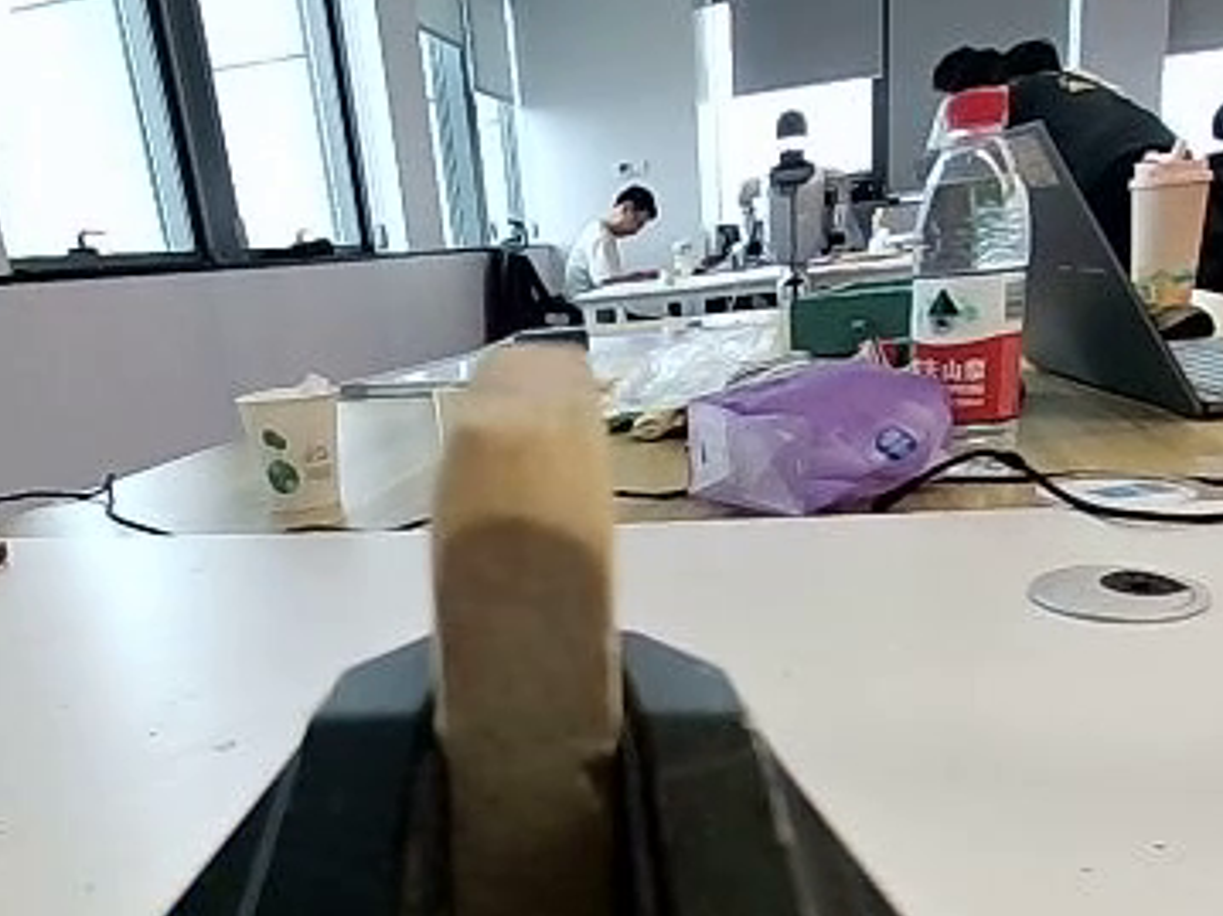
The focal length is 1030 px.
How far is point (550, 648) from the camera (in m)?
0.070
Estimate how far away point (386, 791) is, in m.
0.070
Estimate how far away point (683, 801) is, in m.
0.067
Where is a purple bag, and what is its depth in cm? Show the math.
Position in the image: (812, 437)
Edge pixels: (689, 437), (945, 437)
Size in the image = 945 − 689 = 256 px
Physical size ≈ 12.7 cm
Distance from the camera = focal length × physical size / size in the image = 1030 × 12.7 / 256 = 51.1 cm
